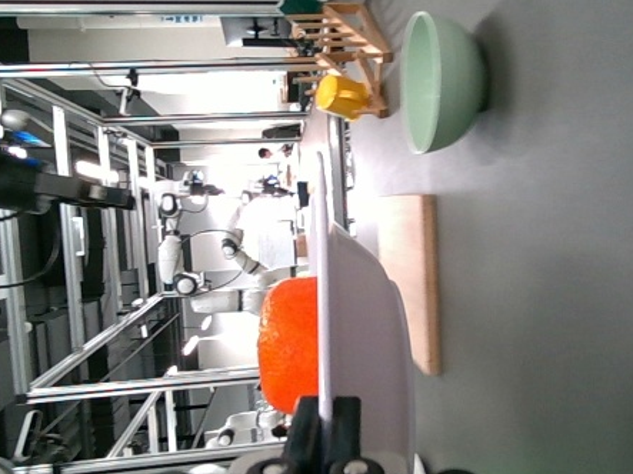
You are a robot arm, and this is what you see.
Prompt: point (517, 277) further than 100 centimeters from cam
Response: No

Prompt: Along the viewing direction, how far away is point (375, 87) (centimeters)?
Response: The camera is 100.7 centimeters from point (375, 87).

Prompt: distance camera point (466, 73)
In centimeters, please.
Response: Point (466, 73) sits about 47.3 centimeters away.

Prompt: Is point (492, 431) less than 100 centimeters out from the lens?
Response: Yes

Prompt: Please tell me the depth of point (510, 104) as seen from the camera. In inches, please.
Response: Somewhere near 17.9 inches.

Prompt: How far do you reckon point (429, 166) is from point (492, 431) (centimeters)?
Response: Around 33.7 centimeters, point to point.

